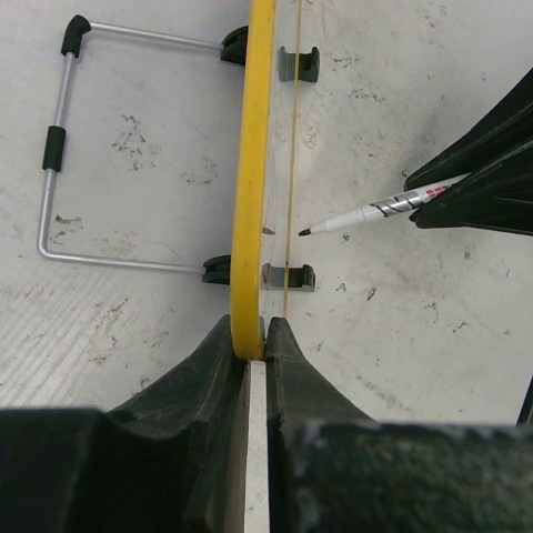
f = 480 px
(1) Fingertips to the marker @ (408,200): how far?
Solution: Roughly 135 mm
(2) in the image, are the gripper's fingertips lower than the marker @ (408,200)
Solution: Yes
